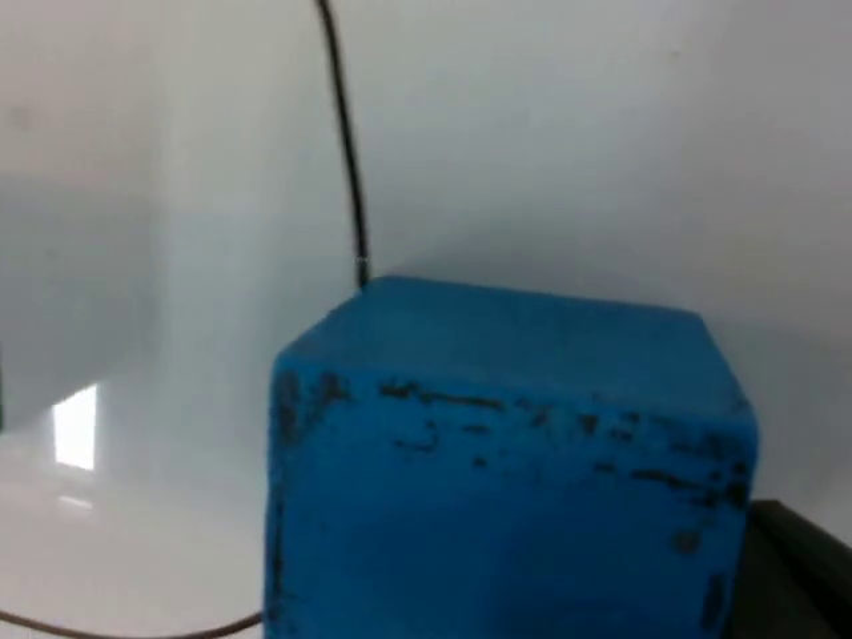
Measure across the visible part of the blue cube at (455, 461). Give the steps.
Actual size: about 5.2 cm
Endpoints: (267, 455), (753, 471)
Size in pixels = sqrt((753 - 267)^2 + (471 - 455)^2) = 486 px
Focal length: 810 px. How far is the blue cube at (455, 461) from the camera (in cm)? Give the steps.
Distance from the camera = focal length * actual size / size in pixels = 810 * 5.2 / 486 = 8.7 cm
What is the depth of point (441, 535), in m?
0.089
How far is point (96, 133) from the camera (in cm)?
14.0
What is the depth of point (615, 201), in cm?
12.6
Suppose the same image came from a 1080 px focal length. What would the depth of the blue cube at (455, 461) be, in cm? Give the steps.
Distance from the camera = focal length * actual size / size in pixels = 1080 * 5.2 / 486 = 11.6 cm
